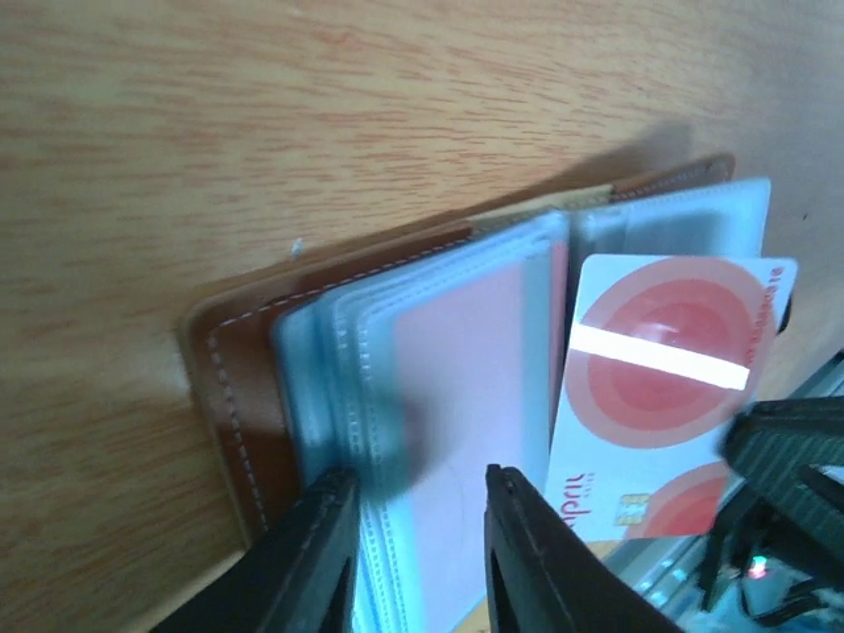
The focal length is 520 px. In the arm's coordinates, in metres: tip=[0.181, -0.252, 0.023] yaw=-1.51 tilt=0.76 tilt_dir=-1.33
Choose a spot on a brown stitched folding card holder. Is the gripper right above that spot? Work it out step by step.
Brown stitched folding card holder: pixel (227, 348)
Going straight down, the gripper lands at: (409, 486)
Error right in the image: about -0.027 m
Error up in the image: about 0.033 m
Image right, in the arm's axes = (cos(yaw), sin(yaw)) = (cos(-1.51), sin(-1.51)) = (0.061, -0.998)
Image up, in the arm's axes = (-sin(yaw), cos(yaw)) = (0.998, 0.061)
Move = error right * image right + error up * image up = -0.027 * (0.061, -0.998) + 0.033 * (0.998, 0.061) = (0.031, 0.029) m
Goal = tip + move = (0.181, -0.252) + (0.031, 0.029) = (0.212, -0.223) m
Length of the move = sqrt(0.031^2 + 0.029^2) = 0.042 m
Lined up (within 0.02 m)? 0.042 >= 0.02, so no
